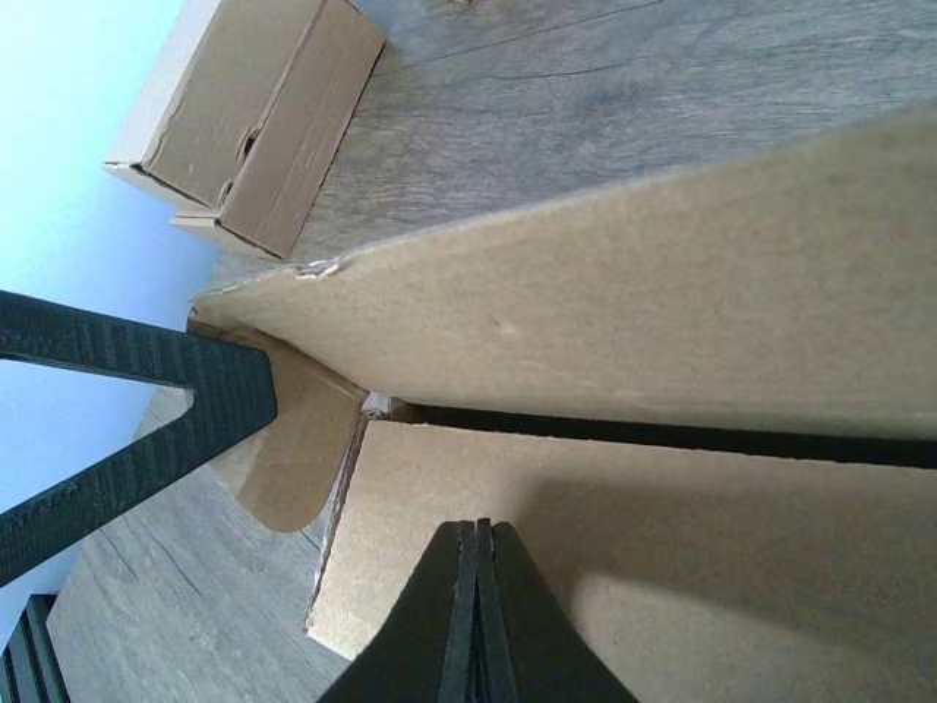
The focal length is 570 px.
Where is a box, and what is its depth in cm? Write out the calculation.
Location: (232, 131)
Edge pixels: (155, 66), (337, 146)
Apparent size = sqrt((337 - 155)^2 + (146 - 66)^2) = 199 px
True size: about 12.6 cm
Distance from the camera = focal length * true size / apparent size = 570 * 12.6 / 199 = 36.1 cm
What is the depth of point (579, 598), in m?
0.084
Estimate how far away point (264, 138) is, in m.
0.370
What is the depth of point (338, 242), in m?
0.358
